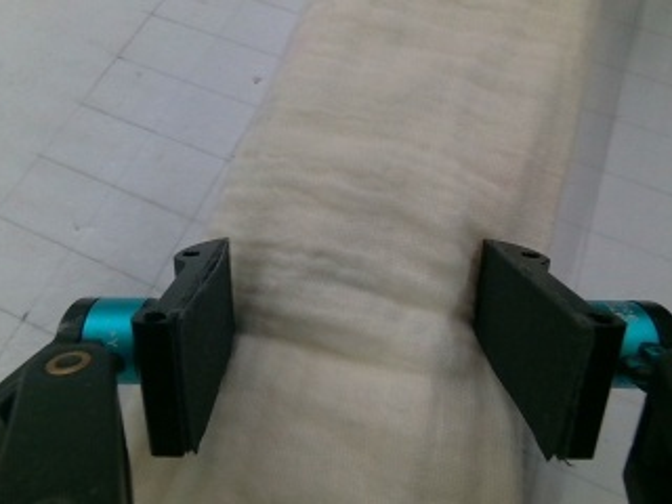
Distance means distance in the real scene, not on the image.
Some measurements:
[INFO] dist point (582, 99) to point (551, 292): 0.10 m
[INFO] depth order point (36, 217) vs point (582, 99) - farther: point (582, 99)
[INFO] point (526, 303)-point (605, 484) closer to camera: point (526, 303)
